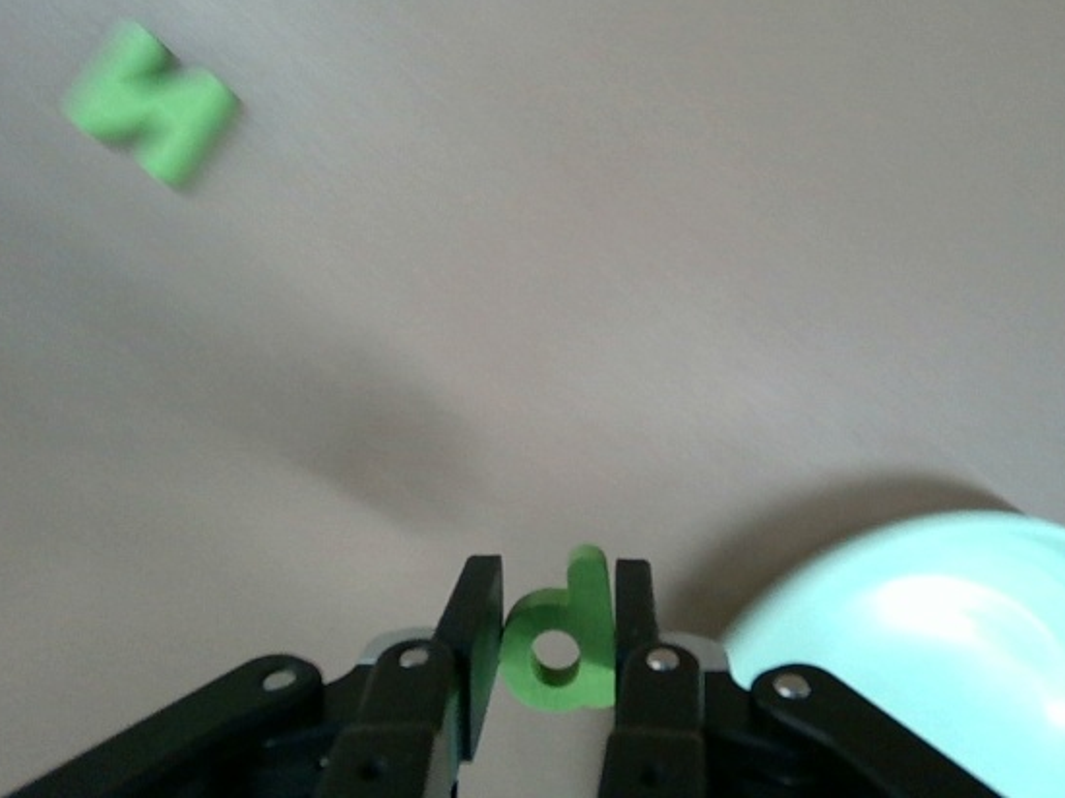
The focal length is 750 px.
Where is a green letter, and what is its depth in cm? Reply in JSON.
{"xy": [130, 95], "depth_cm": 19.4}
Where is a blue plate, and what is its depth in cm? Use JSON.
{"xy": [996, 632], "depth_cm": 25.6}
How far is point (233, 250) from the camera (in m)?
0.21
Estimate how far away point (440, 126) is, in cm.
21.8
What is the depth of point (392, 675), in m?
0.11
